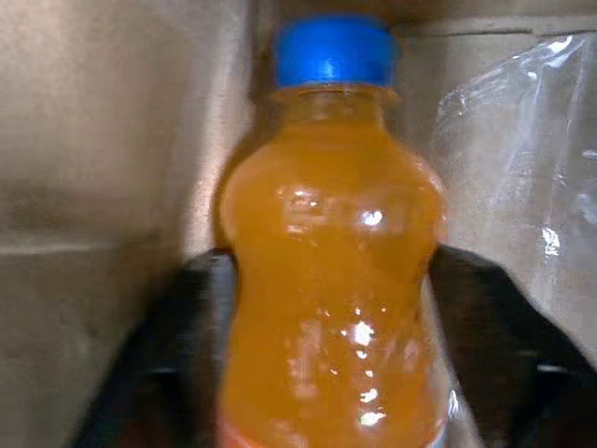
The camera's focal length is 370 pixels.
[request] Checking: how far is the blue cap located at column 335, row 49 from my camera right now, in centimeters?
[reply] 8.4 centimetres
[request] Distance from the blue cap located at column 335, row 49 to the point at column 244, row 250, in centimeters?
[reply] 5.2 centimetres
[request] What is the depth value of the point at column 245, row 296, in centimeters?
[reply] 9.2 centimetres
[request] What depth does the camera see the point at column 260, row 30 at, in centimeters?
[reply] 10.6 centimetres
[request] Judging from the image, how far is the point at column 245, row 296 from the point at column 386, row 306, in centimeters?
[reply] 3.5 centimetres
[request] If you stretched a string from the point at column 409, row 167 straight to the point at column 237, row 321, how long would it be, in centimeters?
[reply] 5.8 centimetres
